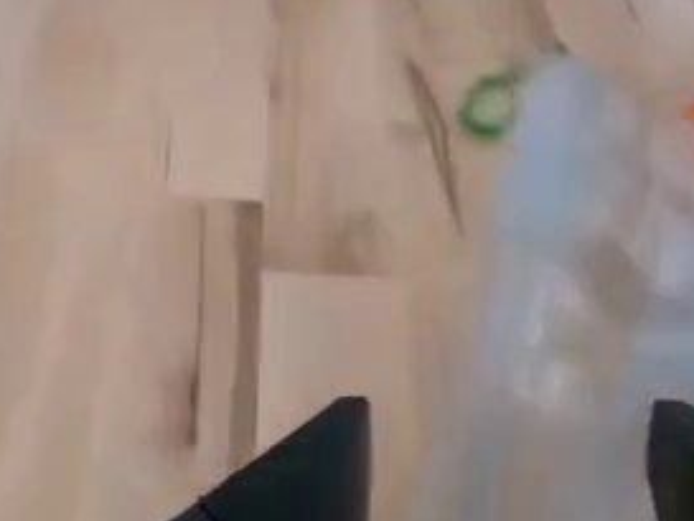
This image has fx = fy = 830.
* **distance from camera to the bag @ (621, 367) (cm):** 26.6
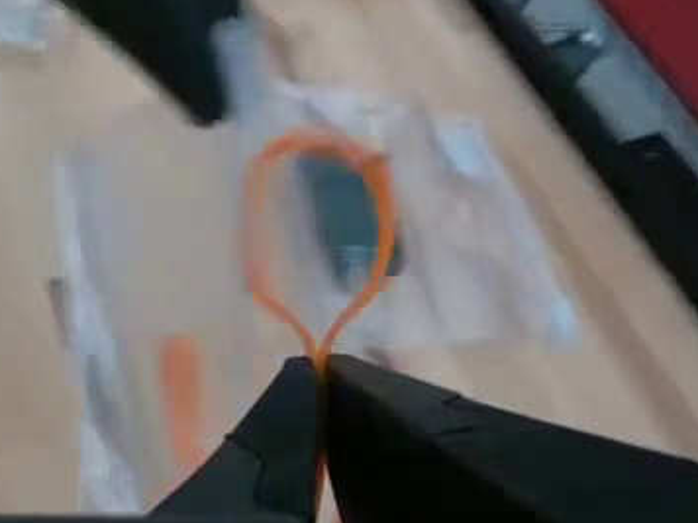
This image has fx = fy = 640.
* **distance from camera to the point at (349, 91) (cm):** 40.5
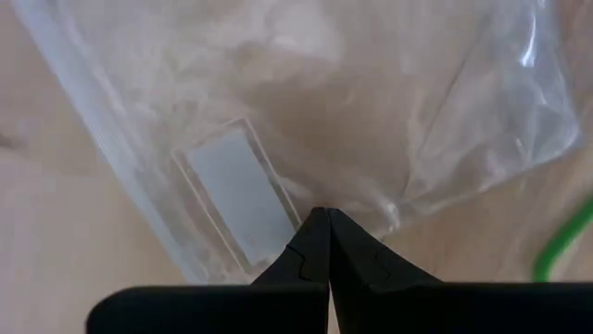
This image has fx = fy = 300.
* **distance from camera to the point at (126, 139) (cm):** 9.0
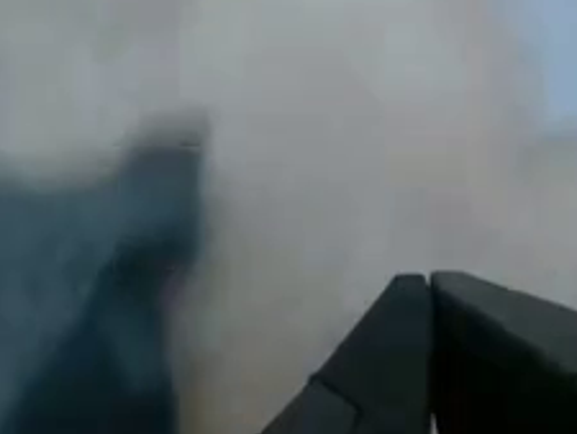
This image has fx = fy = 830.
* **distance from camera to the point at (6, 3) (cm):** 14.7
